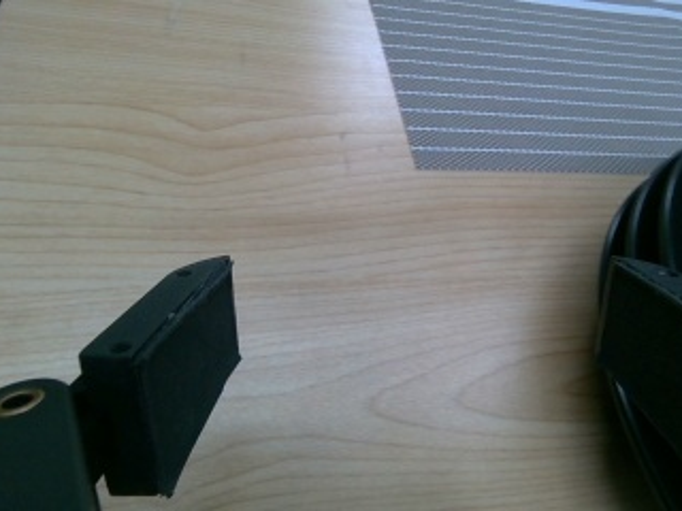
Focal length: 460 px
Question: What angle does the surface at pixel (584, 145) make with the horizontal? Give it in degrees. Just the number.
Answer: 0

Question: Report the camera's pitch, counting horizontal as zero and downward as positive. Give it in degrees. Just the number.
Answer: 56

